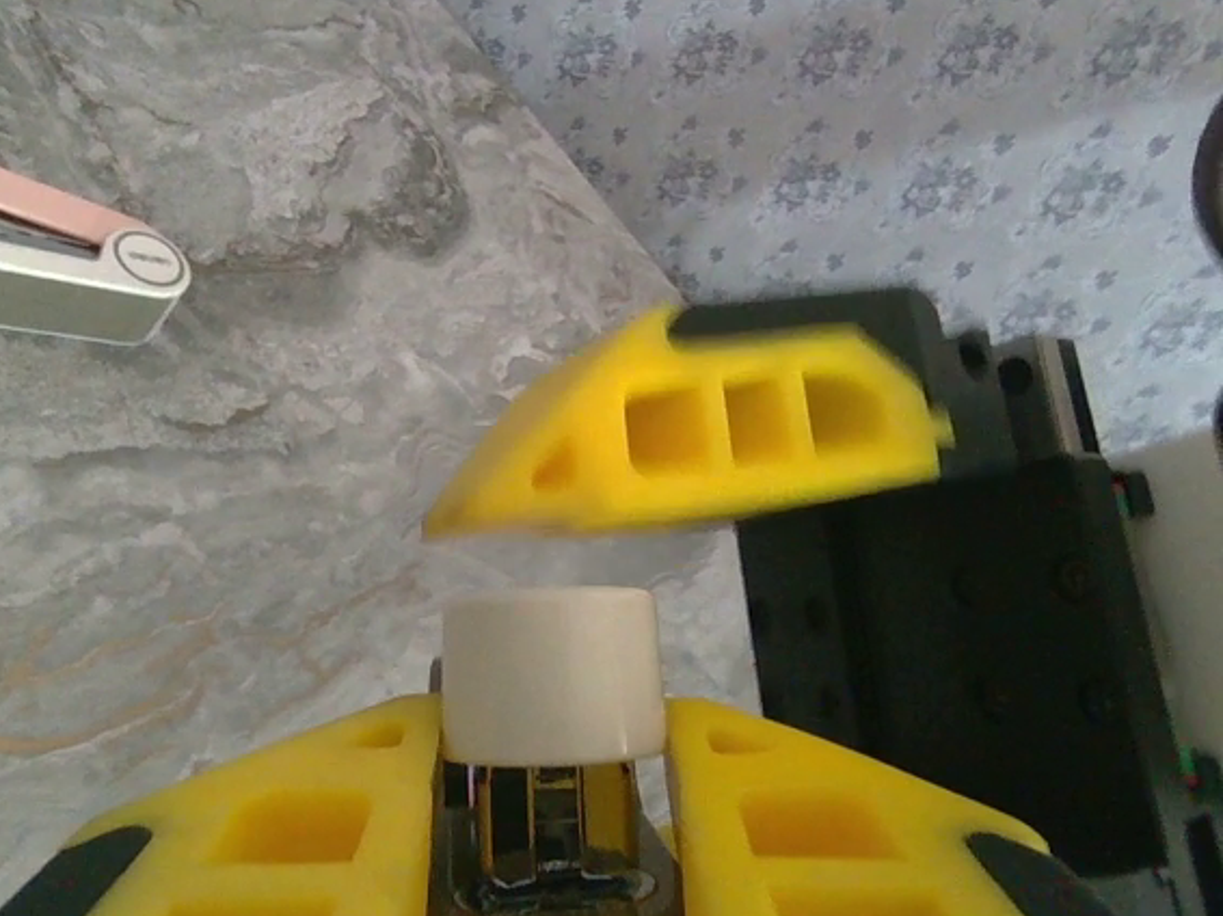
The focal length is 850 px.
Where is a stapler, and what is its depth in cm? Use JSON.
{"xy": [44, 262], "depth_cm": 23.0}
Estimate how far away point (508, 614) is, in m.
0.08
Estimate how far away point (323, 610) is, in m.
0.27
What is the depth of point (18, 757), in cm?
19.2
